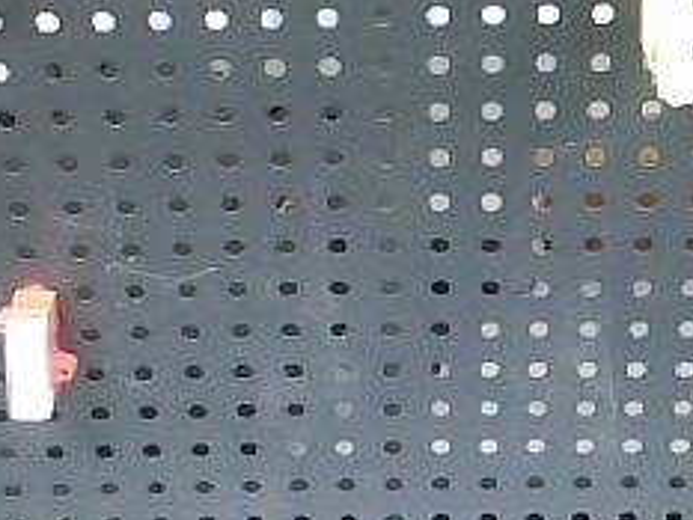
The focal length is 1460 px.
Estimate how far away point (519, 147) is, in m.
0.439
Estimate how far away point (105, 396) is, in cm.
47.8
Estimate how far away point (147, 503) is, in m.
0.496
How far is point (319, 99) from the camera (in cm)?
43.0
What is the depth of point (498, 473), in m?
0.492
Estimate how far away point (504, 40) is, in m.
0.424
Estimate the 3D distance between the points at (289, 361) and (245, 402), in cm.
2.2
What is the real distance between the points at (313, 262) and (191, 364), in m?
0.055
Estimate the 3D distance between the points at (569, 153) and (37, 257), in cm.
16.7
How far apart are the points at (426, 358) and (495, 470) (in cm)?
5.2
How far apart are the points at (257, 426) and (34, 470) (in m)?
0.079
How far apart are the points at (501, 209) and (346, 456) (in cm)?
10.8
